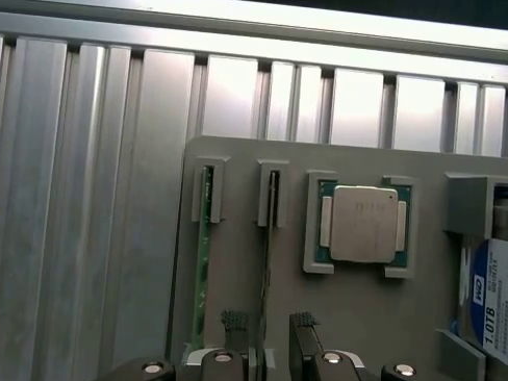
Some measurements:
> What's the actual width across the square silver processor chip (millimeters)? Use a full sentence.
A gripper closing on the square silver processor chip needs an opening of about 38 mm.
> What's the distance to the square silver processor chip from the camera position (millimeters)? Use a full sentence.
Relative to the camera, the square silver processor chip sits at a depth of 233 mm.
